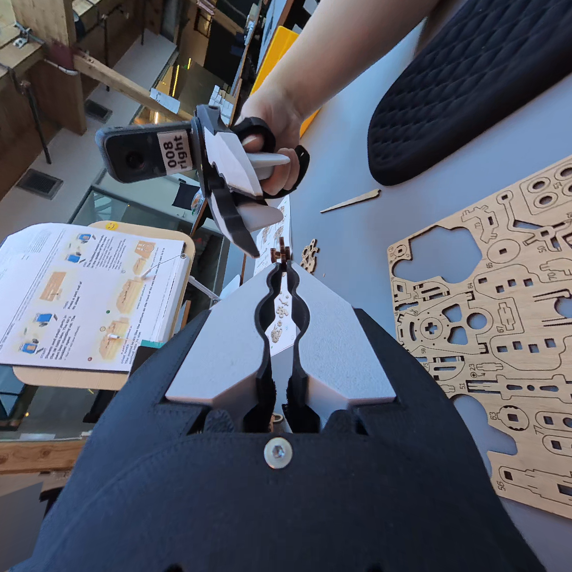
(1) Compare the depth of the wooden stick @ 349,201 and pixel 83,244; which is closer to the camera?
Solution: the wooden stick @ 349,201
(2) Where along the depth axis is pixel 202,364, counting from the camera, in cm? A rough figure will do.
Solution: 7 centimeters
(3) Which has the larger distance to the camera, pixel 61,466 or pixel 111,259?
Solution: pixel 61,466
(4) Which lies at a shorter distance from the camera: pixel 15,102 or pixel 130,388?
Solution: pixel 130,388
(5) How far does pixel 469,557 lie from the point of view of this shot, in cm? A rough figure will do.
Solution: 4 centimeters
